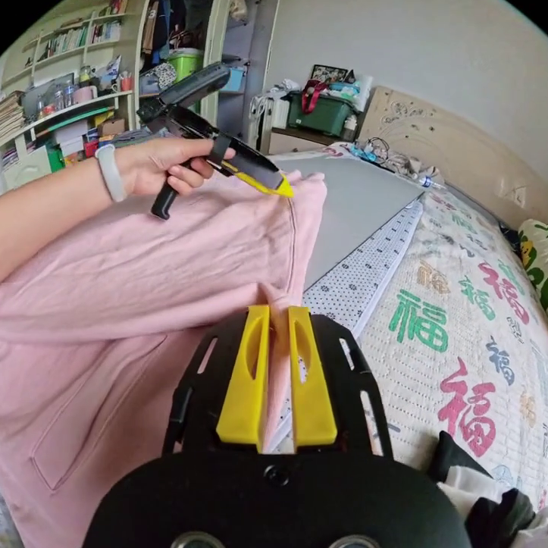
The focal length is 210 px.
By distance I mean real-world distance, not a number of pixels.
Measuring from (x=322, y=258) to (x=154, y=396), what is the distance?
289 millimetres

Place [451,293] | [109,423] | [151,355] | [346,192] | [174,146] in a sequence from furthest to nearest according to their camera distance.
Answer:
[346,192] → [451,293] → [174,146] → [151,355] → [109,423]

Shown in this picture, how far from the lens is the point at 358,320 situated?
0.252 m

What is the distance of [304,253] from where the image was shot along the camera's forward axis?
30.2cm

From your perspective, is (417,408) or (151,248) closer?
(417,408)

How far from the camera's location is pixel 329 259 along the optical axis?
0.336 meters

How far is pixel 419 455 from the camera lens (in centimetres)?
13.3

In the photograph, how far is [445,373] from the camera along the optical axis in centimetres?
20.9

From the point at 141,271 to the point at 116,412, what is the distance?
0.552 feet

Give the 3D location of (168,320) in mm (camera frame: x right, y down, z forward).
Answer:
(-98, 40, 181)

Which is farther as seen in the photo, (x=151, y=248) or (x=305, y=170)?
(x=305, y=170)

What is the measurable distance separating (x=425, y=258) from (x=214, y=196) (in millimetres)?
472

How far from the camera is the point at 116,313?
0.619 ft

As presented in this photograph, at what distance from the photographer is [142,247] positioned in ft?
0.888

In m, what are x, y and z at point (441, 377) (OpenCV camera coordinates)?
(0.221, 0.126, 0.204)

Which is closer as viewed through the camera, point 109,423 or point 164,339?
point 109,423

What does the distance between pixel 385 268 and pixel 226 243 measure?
268 millimetres

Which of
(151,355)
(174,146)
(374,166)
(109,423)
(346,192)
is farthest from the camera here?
(374,166)

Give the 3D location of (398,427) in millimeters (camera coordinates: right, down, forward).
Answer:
(129, 151, 158)

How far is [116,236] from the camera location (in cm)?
27.7

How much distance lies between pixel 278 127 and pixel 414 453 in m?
2.337

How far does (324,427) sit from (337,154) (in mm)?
1523

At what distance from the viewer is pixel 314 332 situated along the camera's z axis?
0.314ft
